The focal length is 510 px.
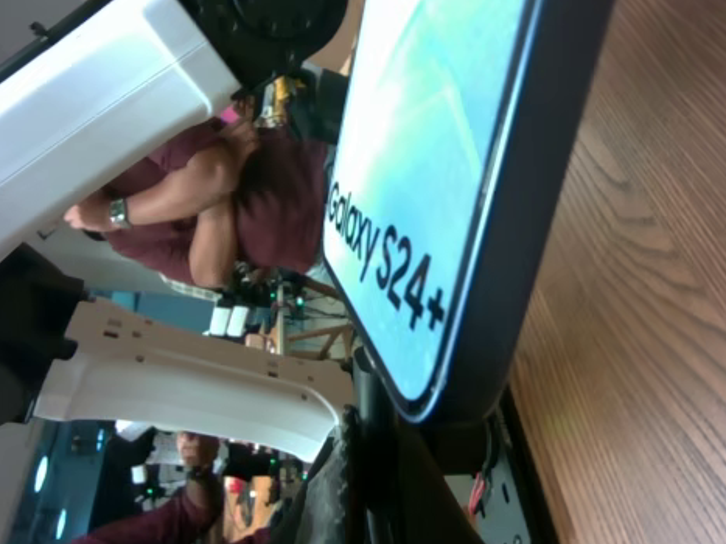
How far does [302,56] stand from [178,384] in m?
0.203

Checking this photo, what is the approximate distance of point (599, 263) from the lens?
370mm

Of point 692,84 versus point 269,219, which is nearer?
point 692,84

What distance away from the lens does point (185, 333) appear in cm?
33.7

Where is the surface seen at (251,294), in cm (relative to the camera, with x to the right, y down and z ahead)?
(-38.7, 7.9, 178.2)

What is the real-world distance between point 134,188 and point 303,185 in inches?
12.89

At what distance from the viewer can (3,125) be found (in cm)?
21.5

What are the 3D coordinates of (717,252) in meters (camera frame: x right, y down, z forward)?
(0.206, -0.011, 0.280)

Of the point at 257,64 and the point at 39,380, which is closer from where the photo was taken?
the point at 257,64

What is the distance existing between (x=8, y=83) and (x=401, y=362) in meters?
0.222

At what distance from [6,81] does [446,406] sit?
23.3 centimetres

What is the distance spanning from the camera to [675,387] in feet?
0.968

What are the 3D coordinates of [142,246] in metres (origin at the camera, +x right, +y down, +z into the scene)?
(-0.461, -0.054, 1.079)

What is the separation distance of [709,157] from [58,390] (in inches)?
15.69

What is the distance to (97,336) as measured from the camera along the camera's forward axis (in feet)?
0.974

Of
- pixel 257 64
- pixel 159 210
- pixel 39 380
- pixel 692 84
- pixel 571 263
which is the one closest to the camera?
pixel 257 64

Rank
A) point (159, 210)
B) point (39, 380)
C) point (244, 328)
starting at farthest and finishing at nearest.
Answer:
point (244, 328) > point (159, 210) > point (39, 380)

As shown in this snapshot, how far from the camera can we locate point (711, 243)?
284 millimetres

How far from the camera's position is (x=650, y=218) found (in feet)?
1.080

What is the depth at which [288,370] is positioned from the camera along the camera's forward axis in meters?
0.355

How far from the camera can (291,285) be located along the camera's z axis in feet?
5.986

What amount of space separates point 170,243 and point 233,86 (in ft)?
3.074

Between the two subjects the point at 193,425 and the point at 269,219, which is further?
the point at 269,219
